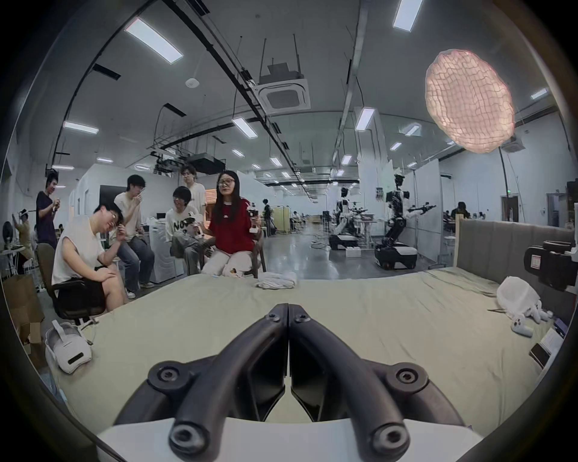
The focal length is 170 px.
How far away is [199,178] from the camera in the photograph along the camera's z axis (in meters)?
7.127

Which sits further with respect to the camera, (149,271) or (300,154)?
(300,154)

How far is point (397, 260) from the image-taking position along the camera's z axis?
226.0cm

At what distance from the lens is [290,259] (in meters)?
3.532

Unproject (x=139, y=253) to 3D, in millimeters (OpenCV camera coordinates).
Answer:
(-1880, 272, 1588)

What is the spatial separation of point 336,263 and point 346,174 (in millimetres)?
5611

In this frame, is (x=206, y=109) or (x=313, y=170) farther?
(x=313, y=170)

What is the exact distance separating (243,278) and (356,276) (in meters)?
1.808

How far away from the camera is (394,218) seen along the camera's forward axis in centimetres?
244.9

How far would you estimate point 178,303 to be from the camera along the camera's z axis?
663 mm

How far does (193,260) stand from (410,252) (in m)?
2.951

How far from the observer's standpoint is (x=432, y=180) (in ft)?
7.081

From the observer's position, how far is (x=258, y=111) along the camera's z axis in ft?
13.162

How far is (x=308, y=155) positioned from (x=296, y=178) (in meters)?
1.469

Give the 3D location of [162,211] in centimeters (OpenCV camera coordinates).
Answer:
(-549.2, -86.1, 603.6)

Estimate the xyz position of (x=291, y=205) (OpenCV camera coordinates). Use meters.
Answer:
(0.085, -1.200, 7.921)

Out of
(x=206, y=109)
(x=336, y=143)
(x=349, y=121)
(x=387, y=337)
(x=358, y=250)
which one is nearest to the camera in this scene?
(x=387, y=337)

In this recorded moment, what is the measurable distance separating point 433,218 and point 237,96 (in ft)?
18.961

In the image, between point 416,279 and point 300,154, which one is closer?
point 416,279

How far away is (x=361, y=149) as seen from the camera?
18.128ft

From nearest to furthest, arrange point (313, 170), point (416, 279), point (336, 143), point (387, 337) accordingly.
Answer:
point (387, 337) < point (416, 279) < point (336, 143) < point (313, 170)

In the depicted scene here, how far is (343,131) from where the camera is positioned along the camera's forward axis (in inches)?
237.47

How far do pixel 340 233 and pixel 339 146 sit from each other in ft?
14.977
